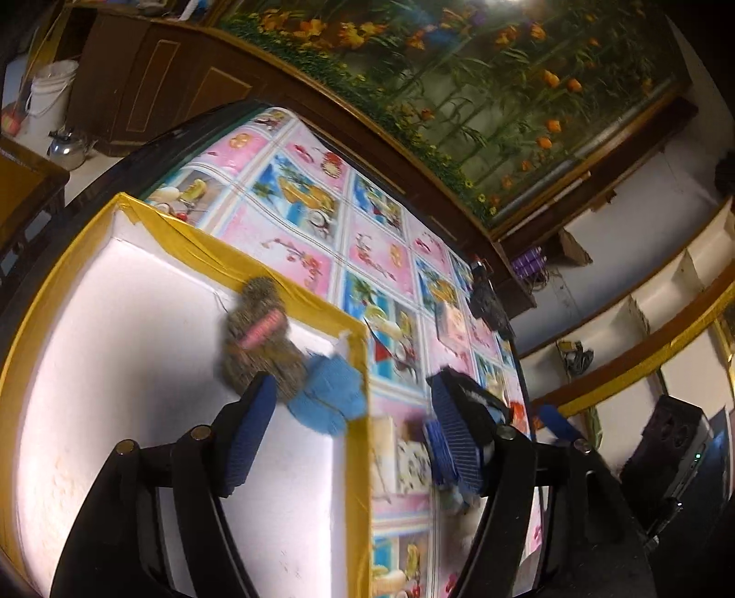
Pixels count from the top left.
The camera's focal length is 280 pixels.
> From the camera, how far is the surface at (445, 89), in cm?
91.6 cm
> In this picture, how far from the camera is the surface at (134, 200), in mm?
137 mm
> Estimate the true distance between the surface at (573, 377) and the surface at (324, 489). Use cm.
151.3 cm
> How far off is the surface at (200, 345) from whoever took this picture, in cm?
17.0 cm
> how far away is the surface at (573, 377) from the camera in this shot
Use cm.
110.5 cm
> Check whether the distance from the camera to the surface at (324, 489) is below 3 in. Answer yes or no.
No
